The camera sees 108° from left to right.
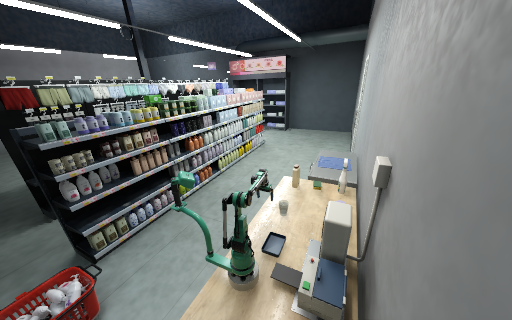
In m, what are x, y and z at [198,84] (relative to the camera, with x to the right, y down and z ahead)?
(-1.532, -2.011, 4.980)

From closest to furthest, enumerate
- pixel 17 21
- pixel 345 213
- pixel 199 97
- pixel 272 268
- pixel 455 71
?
1. pixel 455 71
2. pixel 345 213
3. pixel 272 268
4. pixel 199 97
5. pixel 17 21

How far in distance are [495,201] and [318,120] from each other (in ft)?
23.42

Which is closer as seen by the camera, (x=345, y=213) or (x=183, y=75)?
(x=345, y=213)

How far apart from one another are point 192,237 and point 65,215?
1.33 metres

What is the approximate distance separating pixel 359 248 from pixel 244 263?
70.7 centimetres

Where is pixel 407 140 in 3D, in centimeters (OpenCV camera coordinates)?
(42.1, -5.4, 52.0)

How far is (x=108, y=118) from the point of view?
6.861 ft

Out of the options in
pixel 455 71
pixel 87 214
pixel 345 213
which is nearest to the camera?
pixel 455 71

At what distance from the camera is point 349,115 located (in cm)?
638.0

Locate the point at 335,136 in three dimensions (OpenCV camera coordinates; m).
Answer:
(2.612, -0.772, 6.144)

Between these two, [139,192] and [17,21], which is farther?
[17,21]

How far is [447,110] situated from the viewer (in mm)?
330

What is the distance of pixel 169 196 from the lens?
2.75m

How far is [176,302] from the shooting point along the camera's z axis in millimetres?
1606

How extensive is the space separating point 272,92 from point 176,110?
4.83 meters

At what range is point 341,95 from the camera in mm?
6271

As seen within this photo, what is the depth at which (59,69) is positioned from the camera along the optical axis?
264.84 inches

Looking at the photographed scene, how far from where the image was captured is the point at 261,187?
3.482 ft

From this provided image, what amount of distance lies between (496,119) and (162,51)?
11051mm

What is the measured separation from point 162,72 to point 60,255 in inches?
367.02

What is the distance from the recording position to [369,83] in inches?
81.71

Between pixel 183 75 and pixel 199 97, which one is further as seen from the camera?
pixel 183 75
